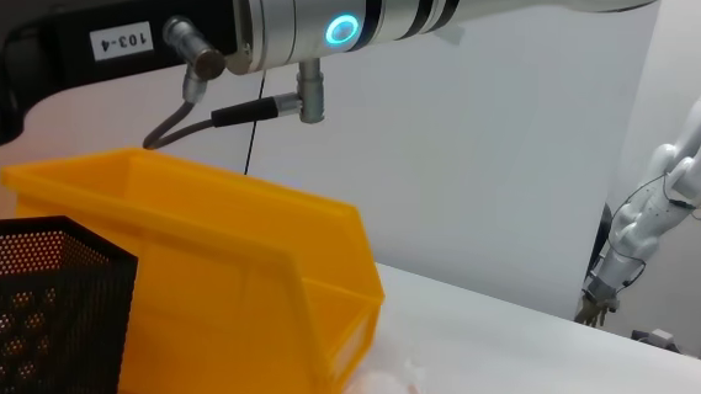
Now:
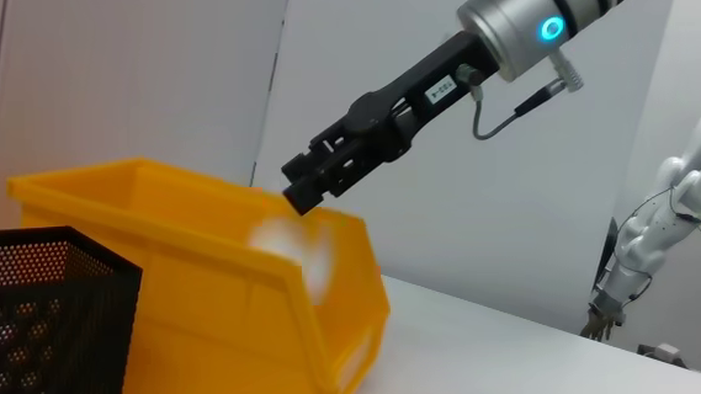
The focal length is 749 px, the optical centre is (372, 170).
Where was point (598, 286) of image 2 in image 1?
[592, 272]
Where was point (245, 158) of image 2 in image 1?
[240, 147]
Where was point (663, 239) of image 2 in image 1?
[656, 225]
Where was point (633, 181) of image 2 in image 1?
[627, 168]
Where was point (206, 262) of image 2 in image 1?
[201, 251]
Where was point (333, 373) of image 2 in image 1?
[328, 360]
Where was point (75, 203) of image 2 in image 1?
[70, 193]
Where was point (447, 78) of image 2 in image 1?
moved
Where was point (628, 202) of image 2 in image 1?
[622, 189]
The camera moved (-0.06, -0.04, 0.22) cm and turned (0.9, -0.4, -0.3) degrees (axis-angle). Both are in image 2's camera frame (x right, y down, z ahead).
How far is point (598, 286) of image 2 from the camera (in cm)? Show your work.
In image 1: (592, 272)
Lens distortion: small
Without the rotation = (592, 272) rotated by (-0.9, 0.4, 0.3) degrees = (598, 285)
Parallax in y = 285 − 286 = -1 px, too small to triangulate
Depth by eye ≈ 194.1 cm
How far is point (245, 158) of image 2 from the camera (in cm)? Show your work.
In image 1: (240, 147)
Lens distortion: small
Without the rotation = (240, 147) rotated by (-0.9, 0.4, 0.3) degrees = (246, 158)
Parallax in x = 246 − 245 = 1 px, too small to triangulate
Depth by eye ≈ 85.0 cm
